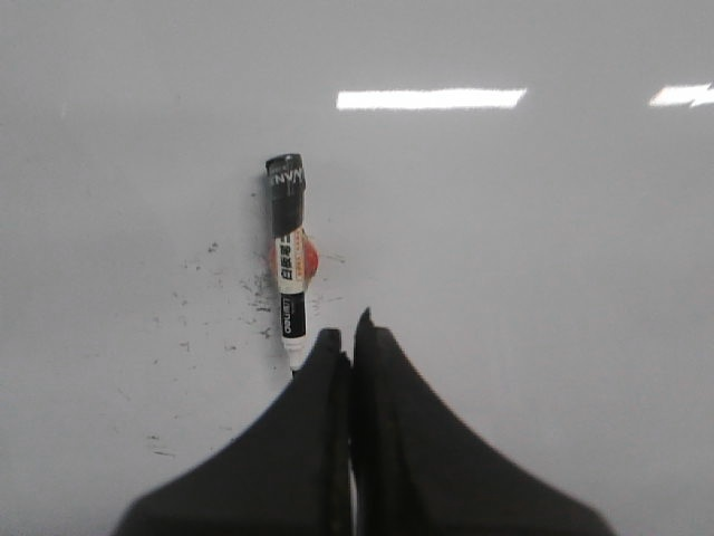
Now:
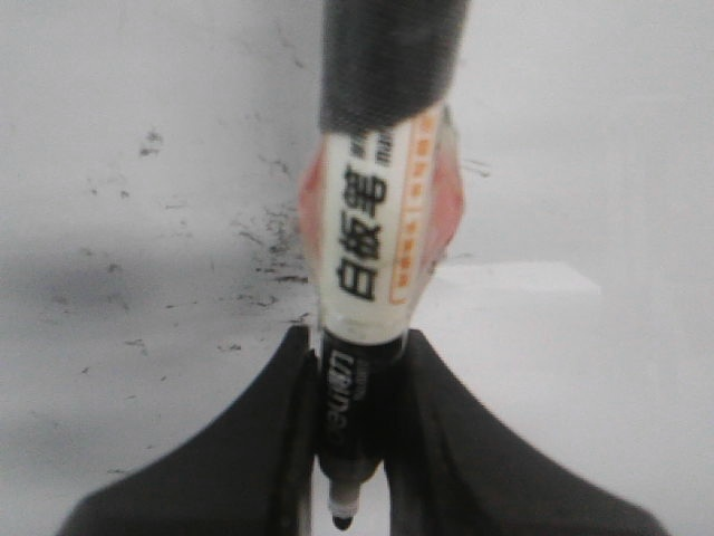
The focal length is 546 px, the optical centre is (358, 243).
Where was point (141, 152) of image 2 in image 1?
[208, 250]
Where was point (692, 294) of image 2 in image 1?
[438, 317]
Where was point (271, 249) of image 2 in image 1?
[255, 294]
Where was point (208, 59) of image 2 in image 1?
[238, 216]
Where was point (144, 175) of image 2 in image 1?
[207, 260]
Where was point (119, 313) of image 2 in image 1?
[182, 328]
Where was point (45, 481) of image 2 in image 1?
[113, 448]
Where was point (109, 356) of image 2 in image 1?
[172, 354]
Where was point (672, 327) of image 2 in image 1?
[435, 336]
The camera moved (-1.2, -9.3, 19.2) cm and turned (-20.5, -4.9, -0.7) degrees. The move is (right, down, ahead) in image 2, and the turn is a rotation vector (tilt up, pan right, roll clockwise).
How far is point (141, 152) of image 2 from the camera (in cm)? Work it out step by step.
In image 1: (208, 250)
Lens distortion: small
With the camera's turn undone = (208, 250) rotated by (20.5, 4.9, 0.7) degrees = (251, 47)
Parallax in x = 251 - 141 = 110 px
Pixels from centre = 251 - 358 = -107 px
Depth = (focal length * move right - pixels from centre * move ahead) / parallax = (546 * (-1.2) - (-107) * 19.2) / 110 = (-655.2 - (-2054.4)) / 110 = 1399.2 / 110 = 12.7 cm
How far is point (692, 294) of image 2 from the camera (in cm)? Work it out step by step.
In image 1: (438, 317)
Lens distortion: small
With the camera's turn undone = (438, 317) rotated by (20.5, 4.9, 0.7) degrees = (489, 120)
Parallax in x = 489 - 692 = -203 px
Pixels from centre = 489 - 358 = 131 px
Depth = (focal length * move right - pixels from centre * move ahead) / parallax = (546 * (-1.2) - 131 * 19.2) / (-203) = (-655.2 - 2515.2) / (-203) = -3170.4 / (-203) = 15.6 cm
